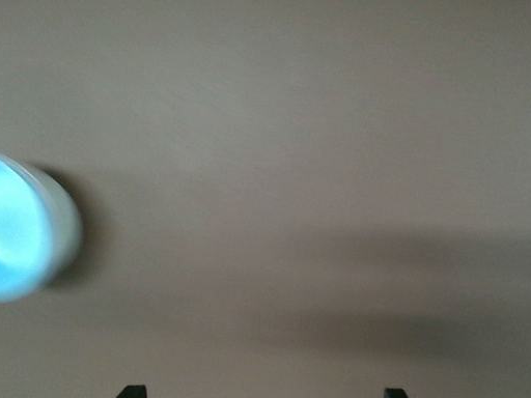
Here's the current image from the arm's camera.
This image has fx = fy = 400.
To point directly at the light blue bowl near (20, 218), which way does the arm need to shift in the wrist camera view, upward or downward? -> Up
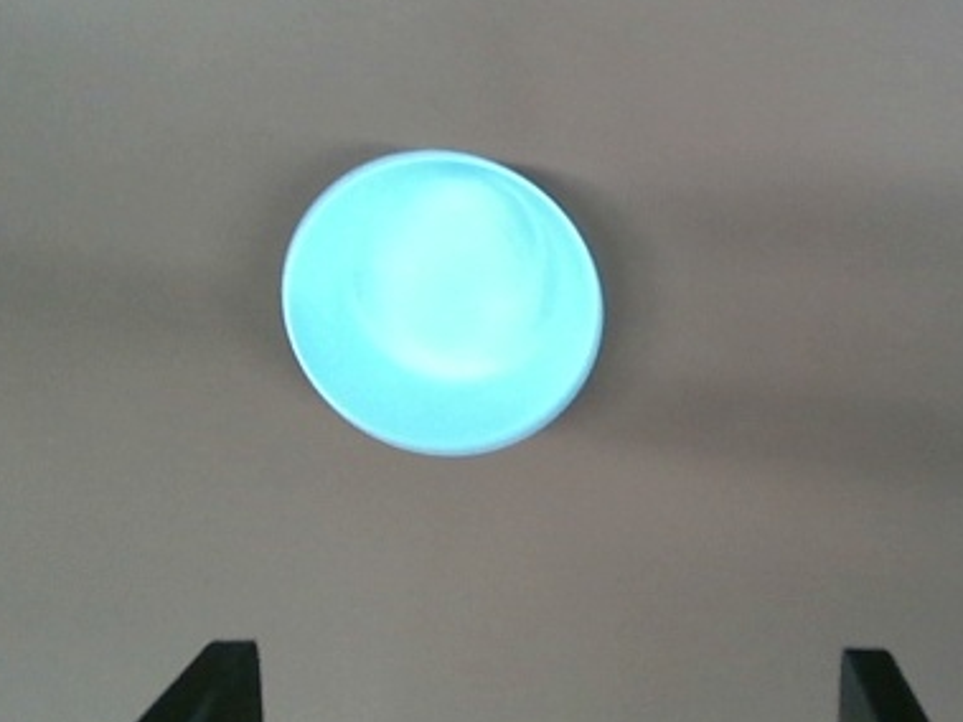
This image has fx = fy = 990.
To point directly at the light blue bowl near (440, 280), which way does the arm need to shift in the wrist camera view, upward or downward? -> Up
